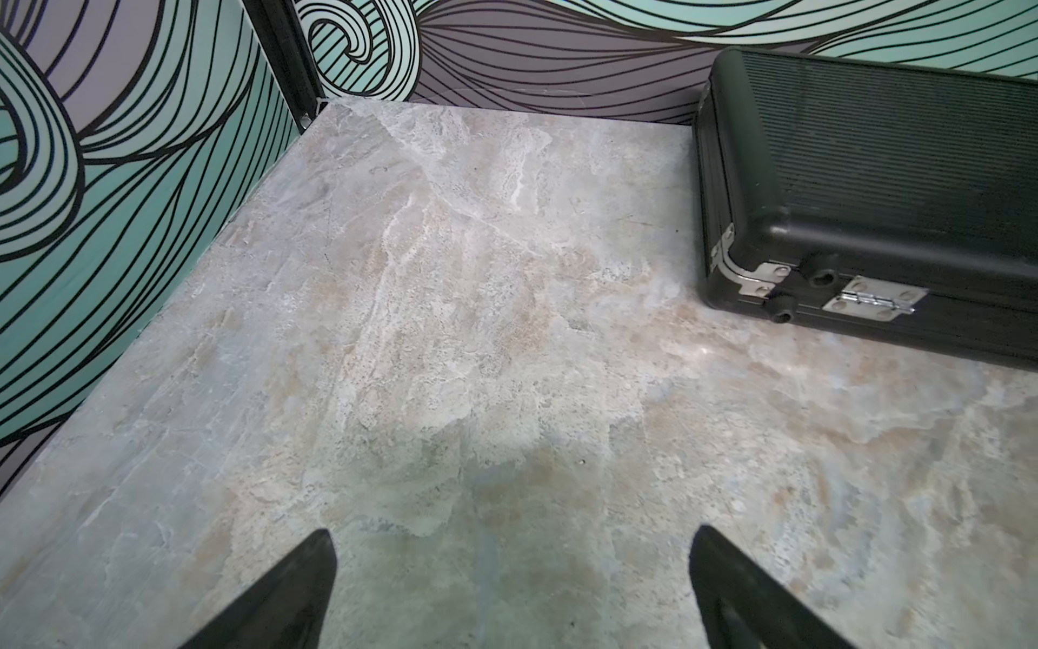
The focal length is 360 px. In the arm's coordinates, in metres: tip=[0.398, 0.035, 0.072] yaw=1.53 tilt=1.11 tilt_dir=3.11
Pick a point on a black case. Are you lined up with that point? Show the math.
Black case: at (870, 167)
Where the gripper would land if lowered straight down: (513, 568)
Offset right in the image ≈ 0.192 m
Offset up in the image ≈ 0.166 m
Image right, in the arm's axes = (cos(yaw), sin(yaw)) = (cos(1.53), sin(1.53)) = (0.041, 0.999)
Image up, in the arm's axes = (-sin(yaw), cos(yaw)) = (-0.999, 0.041)
Move = offset right × image right + offset up × image up = 0.192 × (0.041, 0.999) + 0.166 × (-0.999, 0.041) = (-0.158, 0.199) m
Target = tip + move = (0.398, 0.035) + (-0.158, 0.199) = (0.240, 0.234) m
Length of the move = √((-0.158)² + 0.199²) = 0.254 m
Lined up (within 0.02 m)? 0.254 ≥ 0.02, so no
